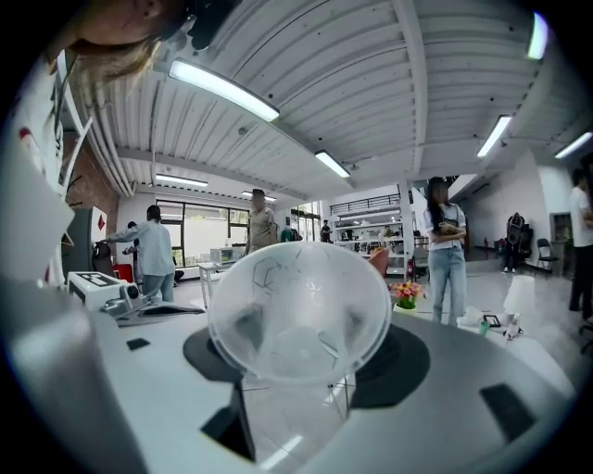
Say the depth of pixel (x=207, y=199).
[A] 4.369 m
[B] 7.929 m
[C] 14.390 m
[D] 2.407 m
[A]
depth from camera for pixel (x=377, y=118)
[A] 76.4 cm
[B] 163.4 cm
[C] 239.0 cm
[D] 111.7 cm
[B]
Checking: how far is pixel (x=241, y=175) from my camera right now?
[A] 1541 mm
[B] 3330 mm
[B]
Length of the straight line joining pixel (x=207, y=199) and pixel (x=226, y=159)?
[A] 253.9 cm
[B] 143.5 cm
[A]
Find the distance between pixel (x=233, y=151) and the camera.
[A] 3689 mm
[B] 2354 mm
[B]
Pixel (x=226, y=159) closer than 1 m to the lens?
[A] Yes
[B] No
[B]
